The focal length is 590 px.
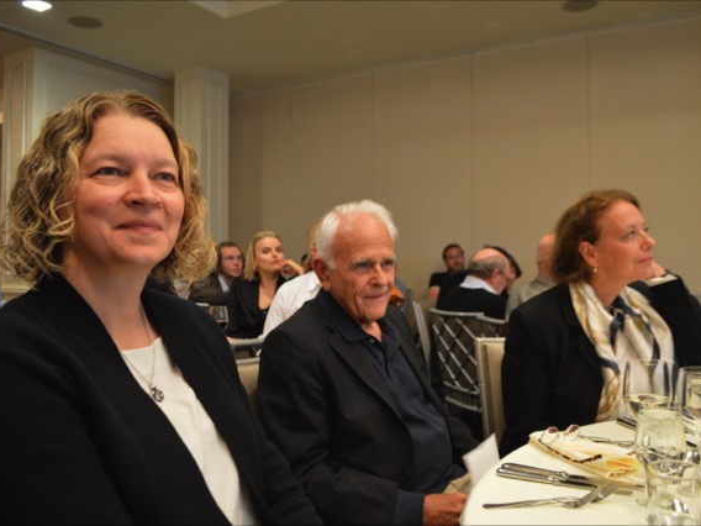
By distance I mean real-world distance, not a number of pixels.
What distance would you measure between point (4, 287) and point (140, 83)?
299cm

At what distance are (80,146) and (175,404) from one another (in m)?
0.52

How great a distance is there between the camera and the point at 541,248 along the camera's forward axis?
431 centimetres

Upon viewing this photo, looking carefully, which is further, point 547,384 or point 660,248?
point 660,248

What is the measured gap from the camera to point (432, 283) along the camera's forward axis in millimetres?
6776

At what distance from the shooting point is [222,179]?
24.6 ft

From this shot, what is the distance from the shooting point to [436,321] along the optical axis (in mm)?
3575

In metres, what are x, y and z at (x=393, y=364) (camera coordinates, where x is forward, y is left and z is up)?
(1.83, -0.13, -0.32)

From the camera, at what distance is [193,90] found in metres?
7.26

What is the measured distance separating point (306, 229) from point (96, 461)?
7033 millimetres

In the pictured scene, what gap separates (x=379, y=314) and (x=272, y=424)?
1.58ft

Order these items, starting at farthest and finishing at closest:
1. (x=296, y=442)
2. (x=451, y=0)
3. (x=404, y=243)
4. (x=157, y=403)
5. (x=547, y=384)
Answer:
(x=404, y=243) → (x=451, y=0) → (x=547, y=384) → (x=296, y=442) → (x=157, y=403)

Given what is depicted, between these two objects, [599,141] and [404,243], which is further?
[404,243]

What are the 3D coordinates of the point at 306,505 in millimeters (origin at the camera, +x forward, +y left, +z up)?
(1337, 99, -549)

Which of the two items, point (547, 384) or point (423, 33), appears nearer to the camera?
point (547, 384)

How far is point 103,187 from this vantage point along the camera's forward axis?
110cm

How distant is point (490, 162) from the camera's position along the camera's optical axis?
21.7ft

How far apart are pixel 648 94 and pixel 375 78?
3.13 meters

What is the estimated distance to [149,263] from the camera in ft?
3.73

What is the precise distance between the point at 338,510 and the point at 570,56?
593 centimetres

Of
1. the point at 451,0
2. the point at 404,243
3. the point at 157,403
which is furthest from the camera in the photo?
the point at 404,243

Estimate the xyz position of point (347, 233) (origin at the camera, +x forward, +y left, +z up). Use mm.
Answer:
(1853, 9, 91)

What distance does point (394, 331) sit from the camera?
192cm
